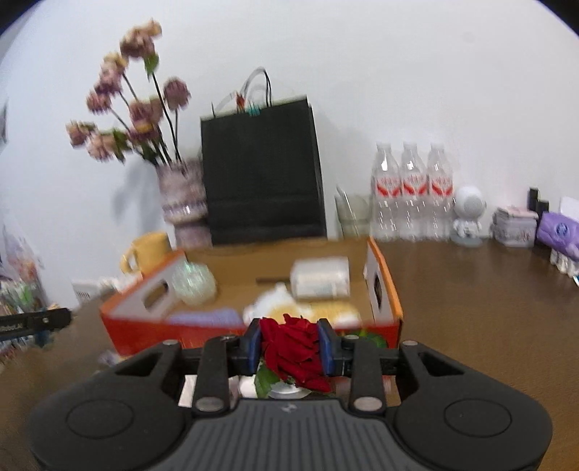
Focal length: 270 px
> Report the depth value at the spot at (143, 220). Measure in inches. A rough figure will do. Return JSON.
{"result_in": 31}
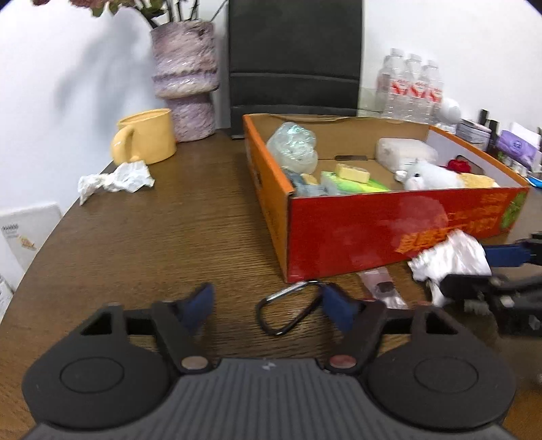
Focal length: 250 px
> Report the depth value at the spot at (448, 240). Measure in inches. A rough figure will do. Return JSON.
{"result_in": 7}
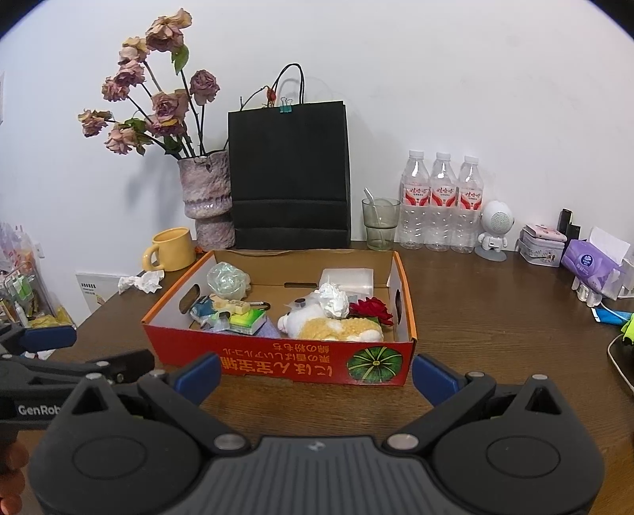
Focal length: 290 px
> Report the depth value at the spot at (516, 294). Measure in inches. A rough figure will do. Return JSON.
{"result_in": 18}
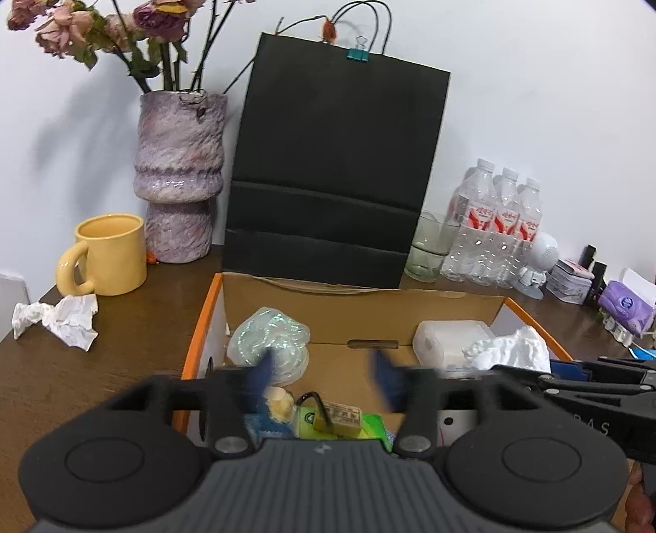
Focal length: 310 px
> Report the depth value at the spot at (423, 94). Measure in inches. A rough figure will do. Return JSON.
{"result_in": 14}
